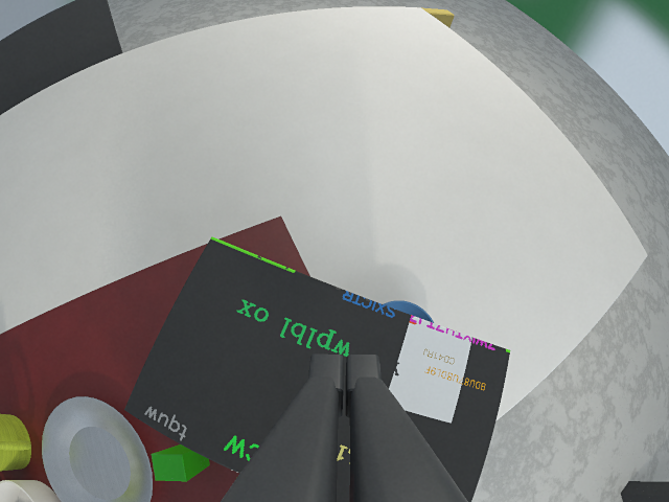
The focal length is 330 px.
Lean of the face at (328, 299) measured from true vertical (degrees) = 90
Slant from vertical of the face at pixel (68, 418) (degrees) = 64
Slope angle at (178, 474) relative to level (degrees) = 0
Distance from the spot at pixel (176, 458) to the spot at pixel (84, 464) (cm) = 18.3
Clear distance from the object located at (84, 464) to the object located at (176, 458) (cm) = 3.3
